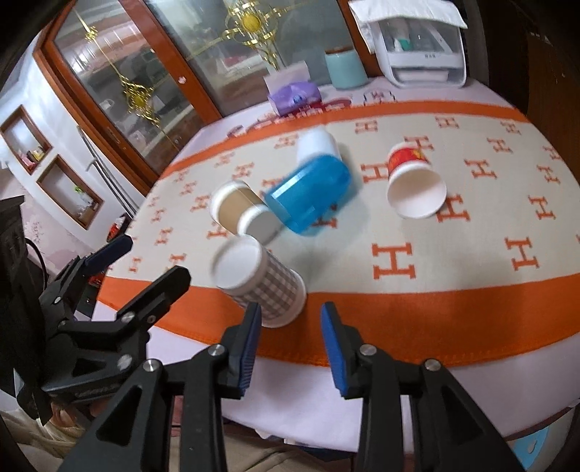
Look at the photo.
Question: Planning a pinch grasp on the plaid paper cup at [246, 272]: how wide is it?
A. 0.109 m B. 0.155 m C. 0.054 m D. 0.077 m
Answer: C.

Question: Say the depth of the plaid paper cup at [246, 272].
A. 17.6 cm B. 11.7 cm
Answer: A.

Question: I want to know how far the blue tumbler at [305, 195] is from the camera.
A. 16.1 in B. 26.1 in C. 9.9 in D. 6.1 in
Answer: C.

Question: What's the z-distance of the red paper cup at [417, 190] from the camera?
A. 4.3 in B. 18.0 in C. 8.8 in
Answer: C.

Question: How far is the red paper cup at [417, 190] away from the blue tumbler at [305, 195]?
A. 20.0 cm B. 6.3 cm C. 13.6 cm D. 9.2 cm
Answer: C.

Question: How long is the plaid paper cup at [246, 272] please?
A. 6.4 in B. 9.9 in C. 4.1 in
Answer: C.

